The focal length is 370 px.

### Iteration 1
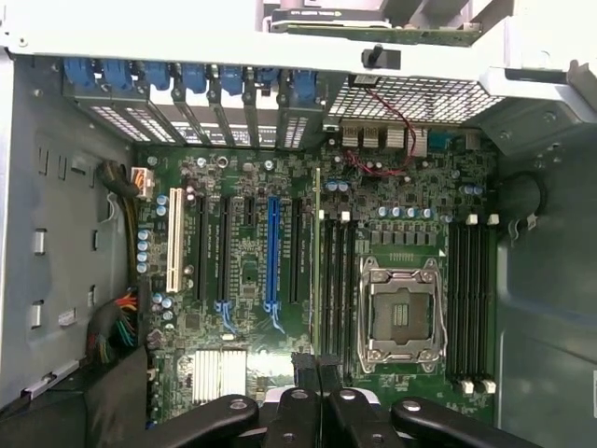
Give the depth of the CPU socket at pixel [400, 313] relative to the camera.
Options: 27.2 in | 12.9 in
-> 12.9 in
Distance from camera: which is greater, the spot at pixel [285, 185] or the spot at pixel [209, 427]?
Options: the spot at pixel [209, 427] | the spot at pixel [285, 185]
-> the spot at pixel [285, 185]
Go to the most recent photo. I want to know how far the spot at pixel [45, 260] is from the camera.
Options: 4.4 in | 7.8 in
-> 7.8 in

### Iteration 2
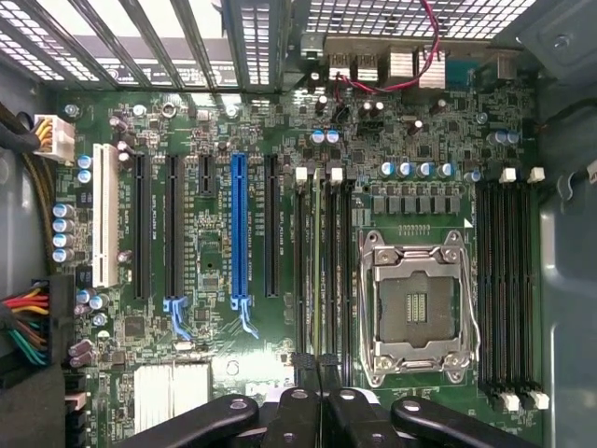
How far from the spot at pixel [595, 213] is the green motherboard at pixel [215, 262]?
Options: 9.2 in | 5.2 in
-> 9.2 in
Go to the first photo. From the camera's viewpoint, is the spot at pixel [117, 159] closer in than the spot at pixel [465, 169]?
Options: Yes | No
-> Yes

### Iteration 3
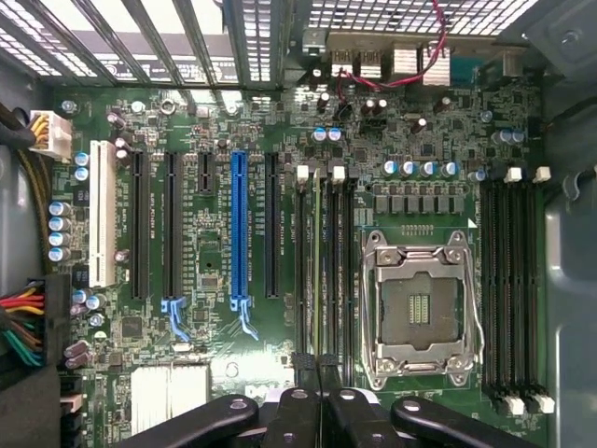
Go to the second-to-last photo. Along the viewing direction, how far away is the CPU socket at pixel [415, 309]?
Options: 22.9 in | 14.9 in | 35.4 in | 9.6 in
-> 9.6 in
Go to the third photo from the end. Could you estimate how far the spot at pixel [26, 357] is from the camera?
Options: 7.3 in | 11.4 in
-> 7.3 in
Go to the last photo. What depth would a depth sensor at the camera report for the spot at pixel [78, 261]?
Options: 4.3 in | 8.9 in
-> 8.9 in
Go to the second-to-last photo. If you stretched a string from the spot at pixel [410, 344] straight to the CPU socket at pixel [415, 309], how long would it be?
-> 0.9 in.
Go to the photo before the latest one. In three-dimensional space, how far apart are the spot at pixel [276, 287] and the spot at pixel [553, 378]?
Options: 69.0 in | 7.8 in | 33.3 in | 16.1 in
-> 7.8 in
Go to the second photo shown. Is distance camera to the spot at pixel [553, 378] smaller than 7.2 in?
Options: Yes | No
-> No
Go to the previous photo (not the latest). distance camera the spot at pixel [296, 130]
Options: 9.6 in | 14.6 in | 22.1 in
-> 9.6 in
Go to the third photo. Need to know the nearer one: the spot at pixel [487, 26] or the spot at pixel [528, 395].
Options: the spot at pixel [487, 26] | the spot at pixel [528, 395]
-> the spot at pixel [487, 26]
